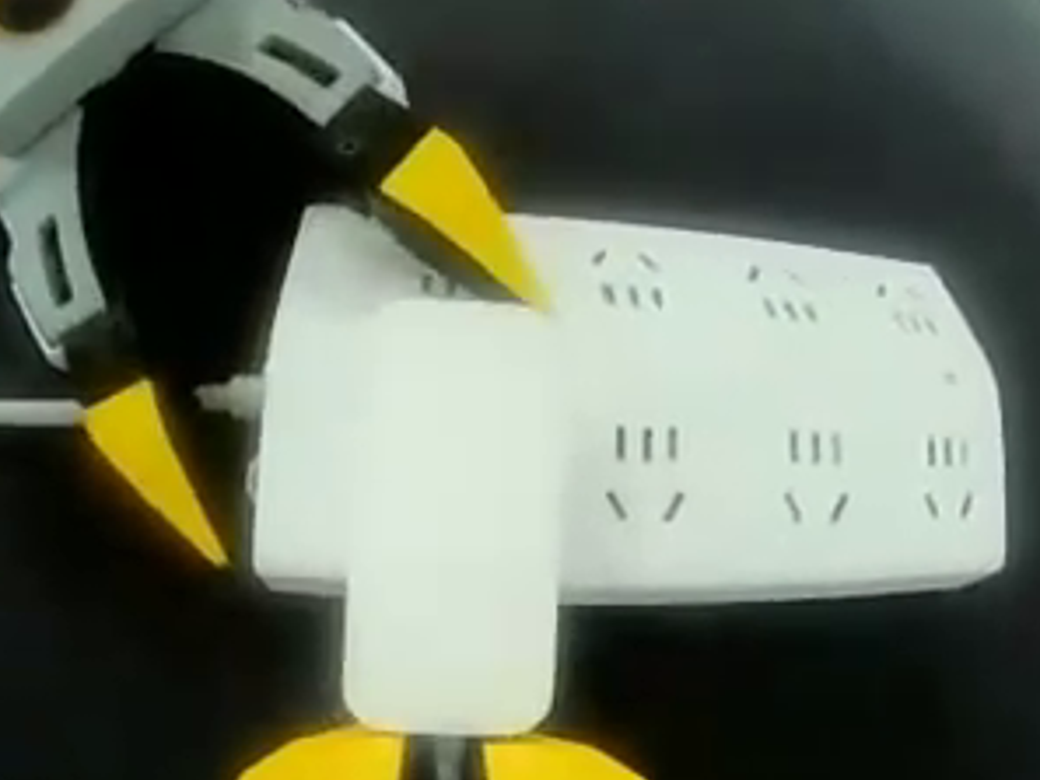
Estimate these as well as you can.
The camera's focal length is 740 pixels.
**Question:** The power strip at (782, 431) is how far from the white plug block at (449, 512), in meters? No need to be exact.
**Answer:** 0.10 meters.

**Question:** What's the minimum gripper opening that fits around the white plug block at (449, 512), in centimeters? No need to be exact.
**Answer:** 3 centimeters.

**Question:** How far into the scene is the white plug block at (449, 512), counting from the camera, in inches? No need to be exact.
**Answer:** 4 inches.

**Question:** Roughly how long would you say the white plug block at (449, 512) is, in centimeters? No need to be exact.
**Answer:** 6 centimeters.

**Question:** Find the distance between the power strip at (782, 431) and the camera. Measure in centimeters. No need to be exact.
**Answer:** 16 centimeters.

